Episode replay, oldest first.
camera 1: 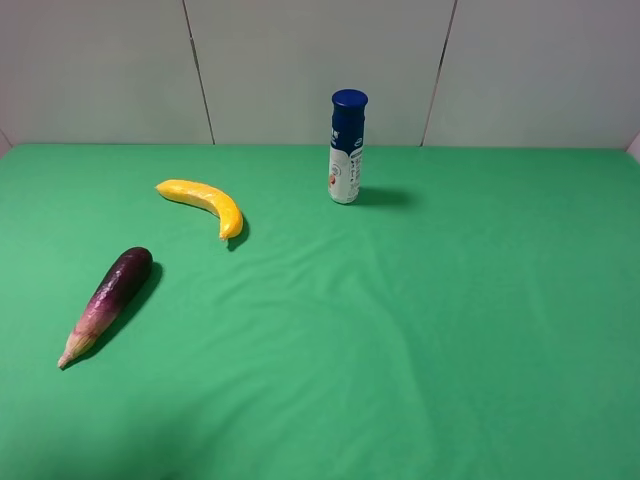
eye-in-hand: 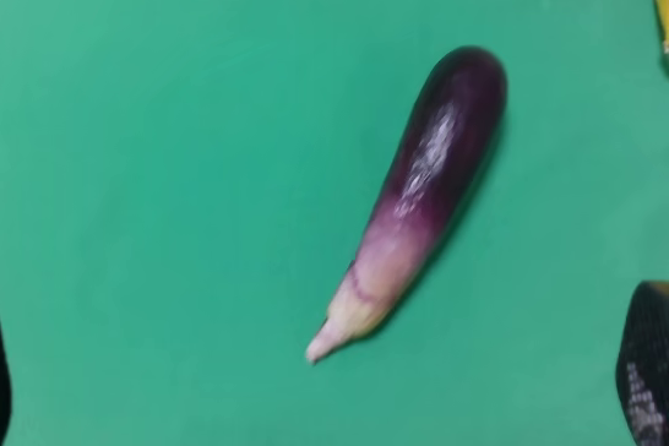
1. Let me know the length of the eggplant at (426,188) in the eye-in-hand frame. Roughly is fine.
close to 15 centimetres
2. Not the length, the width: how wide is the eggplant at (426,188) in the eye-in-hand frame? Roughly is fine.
Probably around 3 centimetres.
